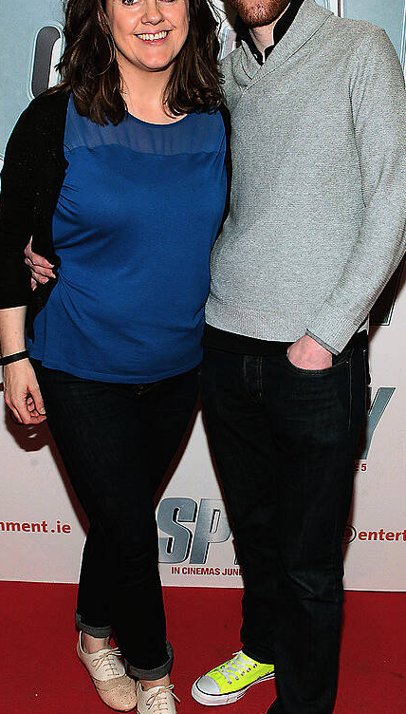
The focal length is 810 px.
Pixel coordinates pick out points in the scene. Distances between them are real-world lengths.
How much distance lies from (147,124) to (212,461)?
116 cm

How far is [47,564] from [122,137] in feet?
4.94

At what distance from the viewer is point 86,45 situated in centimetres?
156

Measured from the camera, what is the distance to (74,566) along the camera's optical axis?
8.37 ft

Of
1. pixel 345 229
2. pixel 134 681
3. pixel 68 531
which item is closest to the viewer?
pixel 345 229

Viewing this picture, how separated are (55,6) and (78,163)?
835 mm

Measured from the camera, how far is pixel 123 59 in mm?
1585

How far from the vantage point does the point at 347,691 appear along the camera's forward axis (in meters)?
2.08

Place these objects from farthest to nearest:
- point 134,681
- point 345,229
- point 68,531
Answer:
point 68,531 > point 134,681 > point 345,229

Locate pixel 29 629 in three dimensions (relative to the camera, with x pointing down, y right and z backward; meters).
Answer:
(0.77, -0.49, -2.31)

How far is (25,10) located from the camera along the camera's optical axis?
212 centimetres

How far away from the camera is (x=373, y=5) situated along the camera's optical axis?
81.9 inches

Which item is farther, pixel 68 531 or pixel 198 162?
pixel 68 531

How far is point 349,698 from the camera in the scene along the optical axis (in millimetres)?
2054

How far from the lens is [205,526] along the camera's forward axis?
98.6 inches

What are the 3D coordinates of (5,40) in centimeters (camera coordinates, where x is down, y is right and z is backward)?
(-84, -52, -214)

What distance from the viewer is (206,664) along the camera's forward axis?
2174 millimetres

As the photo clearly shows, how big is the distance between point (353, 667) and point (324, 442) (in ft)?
2.92

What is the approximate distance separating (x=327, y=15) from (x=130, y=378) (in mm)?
820

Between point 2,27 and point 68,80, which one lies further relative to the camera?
point 2,27

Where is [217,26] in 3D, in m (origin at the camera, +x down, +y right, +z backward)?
(-0.71, 0.03, -1.73)

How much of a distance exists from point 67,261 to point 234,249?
13.2 inches
